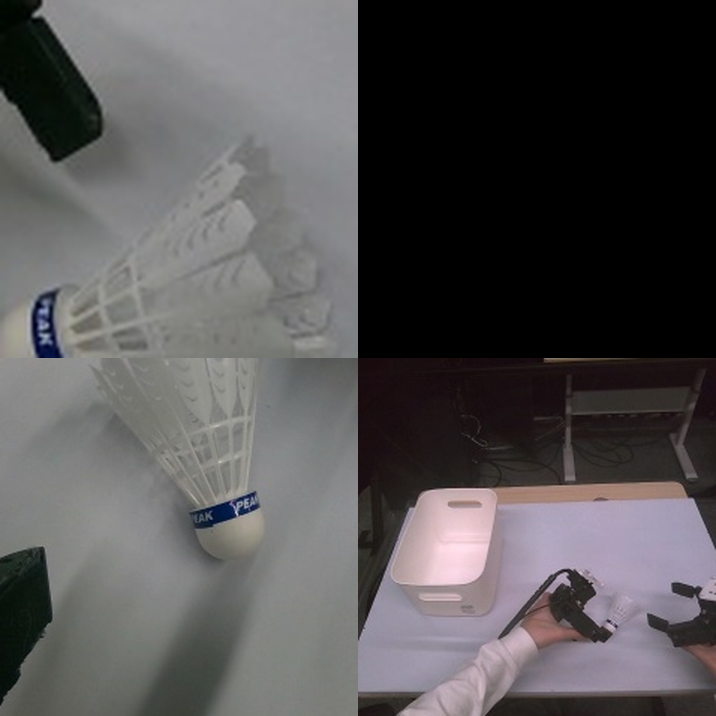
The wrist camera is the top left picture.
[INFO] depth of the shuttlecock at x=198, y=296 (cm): 15
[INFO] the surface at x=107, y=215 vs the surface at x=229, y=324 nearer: surface at x=229, y=324
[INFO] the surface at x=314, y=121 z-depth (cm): 27
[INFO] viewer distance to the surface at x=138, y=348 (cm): 17
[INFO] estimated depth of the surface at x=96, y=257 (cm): 23
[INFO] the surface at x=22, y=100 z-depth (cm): 24
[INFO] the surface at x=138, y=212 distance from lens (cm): 24
